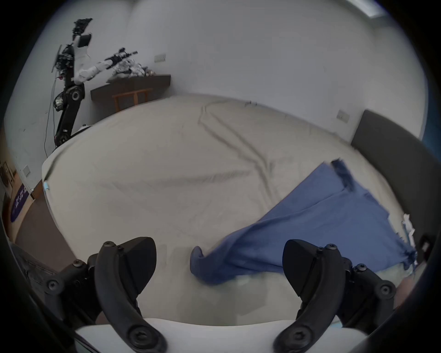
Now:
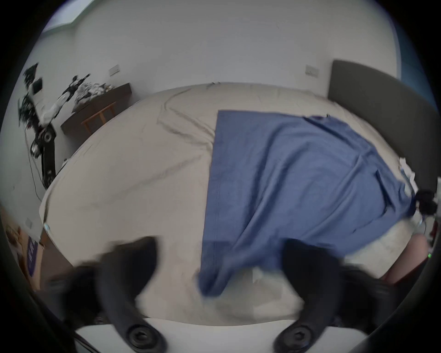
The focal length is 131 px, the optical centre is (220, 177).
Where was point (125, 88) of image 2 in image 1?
[166, 79]
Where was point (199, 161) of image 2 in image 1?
[252, 178]
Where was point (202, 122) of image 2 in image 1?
[248, 139]
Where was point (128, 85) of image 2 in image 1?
[169, 77]
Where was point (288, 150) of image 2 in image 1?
[324, 189]
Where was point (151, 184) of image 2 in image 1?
[200, 188]
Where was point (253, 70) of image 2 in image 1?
[290, 101]
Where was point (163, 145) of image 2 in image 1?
[210, 149]
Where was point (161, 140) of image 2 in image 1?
[207, 143]
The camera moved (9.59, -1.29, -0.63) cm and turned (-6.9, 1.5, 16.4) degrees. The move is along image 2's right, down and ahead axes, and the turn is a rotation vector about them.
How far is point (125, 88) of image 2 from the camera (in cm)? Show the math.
Match in image 1: (166, 79)
Lens distortion: too large to triangulate
Estimated depth ≈ 97.8 cm
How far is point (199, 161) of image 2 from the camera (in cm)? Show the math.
Match in image 1: (252, 178)
Lens distortion: small
Without the rotation = (252, 178) rotated by (6.9, -1.5, -16.4) degrees = (245, 154)
Parallax in x = 245 - 199 = 46 px
Pixels from centre = 245 - 220 = 25 px
Depth = (focal length * move right - pixels from centre * move ahead) / parallax = (131 * 9.59 - 25 * (-0.63)) / 46 = (1256.29 - (-15.75)) / 46 = 1272.04 / 46 = 27.7 cm
